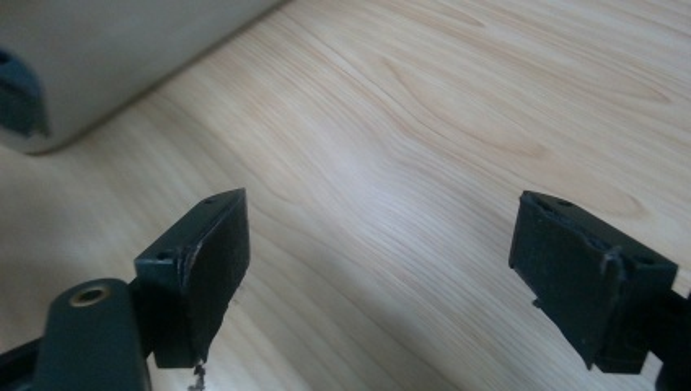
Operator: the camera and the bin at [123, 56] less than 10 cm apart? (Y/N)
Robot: N
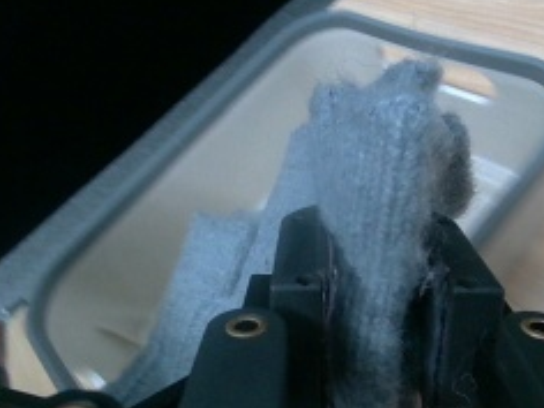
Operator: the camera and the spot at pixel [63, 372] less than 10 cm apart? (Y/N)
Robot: N
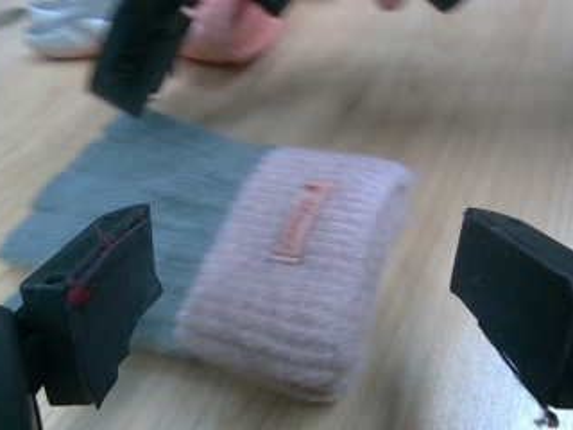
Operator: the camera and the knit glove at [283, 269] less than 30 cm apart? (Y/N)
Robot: Y
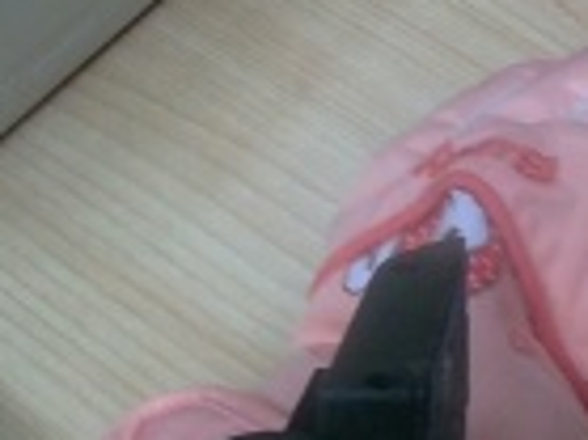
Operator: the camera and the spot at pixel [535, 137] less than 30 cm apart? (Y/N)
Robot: Y
